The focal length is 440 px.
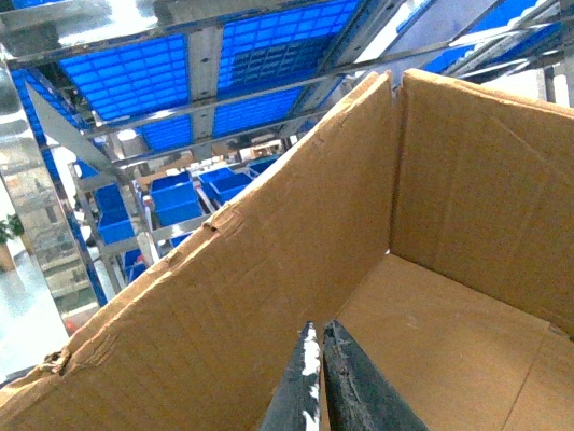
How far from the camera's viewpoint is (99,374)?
183mm

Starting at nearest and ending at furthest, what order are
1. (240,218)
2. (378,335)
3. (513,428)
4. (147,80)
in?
(240,218)
(513,428)
(378,335)
(147,80)

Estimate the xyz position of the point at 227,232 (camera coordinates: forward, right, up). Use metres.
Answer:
(0.228, -0.031, -0.009)

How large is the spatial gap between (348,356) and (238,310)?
0.570ft

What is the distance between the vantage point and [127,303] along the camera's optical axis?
18.9cm

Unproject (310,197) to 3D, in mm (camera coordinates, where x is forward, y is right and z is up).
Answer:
(279, 15, 11)

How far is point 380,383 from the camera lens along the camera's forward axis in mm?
76

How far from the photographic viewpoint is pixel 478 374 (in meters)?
0.32

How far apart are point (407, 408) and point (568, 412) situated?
30.3 cm

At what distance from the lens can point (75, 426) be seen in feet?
0.58

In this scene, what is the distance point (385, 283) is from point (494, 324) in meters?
0.10

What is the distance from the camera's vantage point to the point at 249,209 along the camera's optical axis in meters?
0.24

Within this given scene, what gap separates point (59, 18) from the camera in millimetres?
397

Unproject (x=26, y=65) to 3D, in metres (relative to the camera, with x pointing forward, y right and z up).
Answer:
(0.408, -0.244, 0.141)

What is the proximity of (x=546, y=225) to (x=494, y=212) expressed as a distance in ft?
0.12

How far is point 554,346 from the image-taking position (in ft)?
1.09

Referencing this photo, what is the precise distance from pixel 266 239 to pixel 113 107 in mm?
978

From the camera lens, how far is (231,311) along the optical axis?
0.801 ft

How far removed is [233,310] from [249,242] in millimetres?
41

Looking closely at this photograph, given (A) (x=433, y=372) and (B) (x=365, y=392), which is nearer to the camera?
(B) (x=365, y=392)

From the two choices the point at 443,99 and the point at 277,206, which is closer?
the point at 277,206

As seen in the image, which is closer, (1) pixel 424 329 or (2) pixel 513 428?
(2) pixel 513 428

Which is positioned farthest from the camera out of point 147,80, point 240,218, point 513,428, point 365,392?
point 147,80
